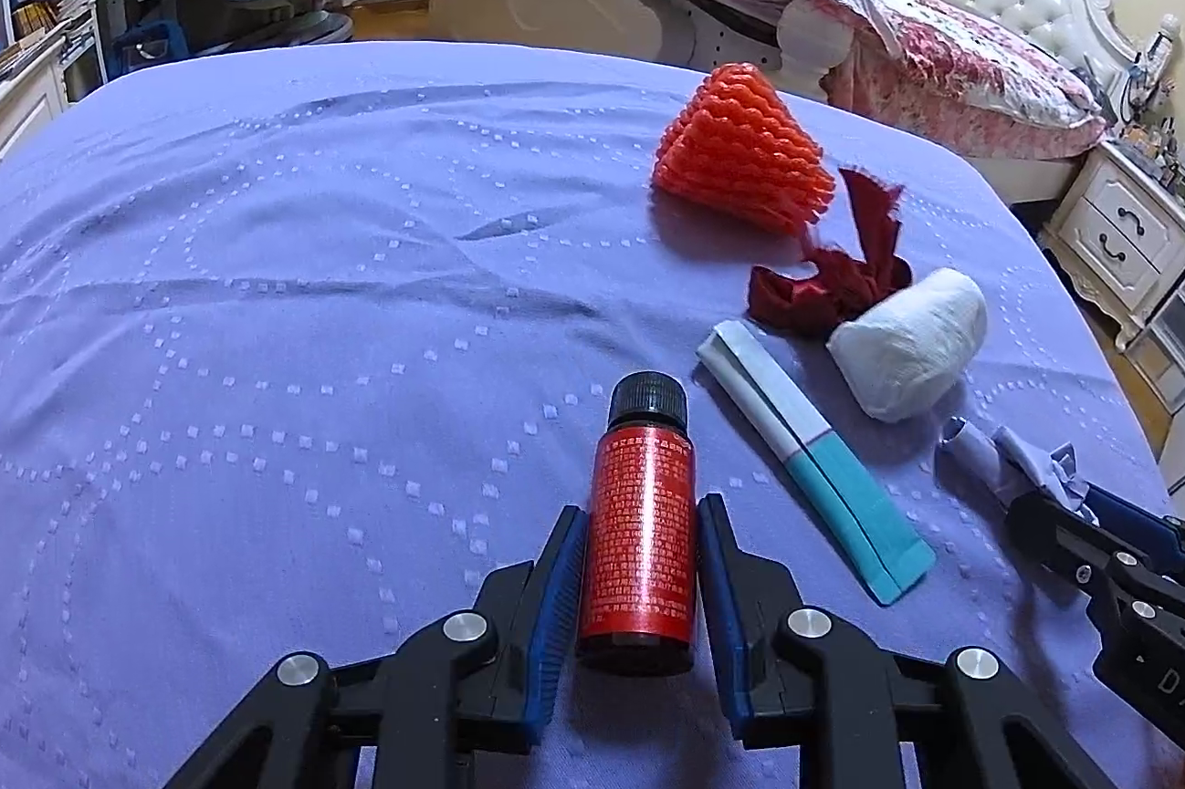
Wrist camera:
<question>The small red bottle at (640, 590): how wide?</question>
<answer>0.021 m</answer>
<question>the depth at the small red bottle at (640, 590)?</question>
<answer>0.100 m</answer>
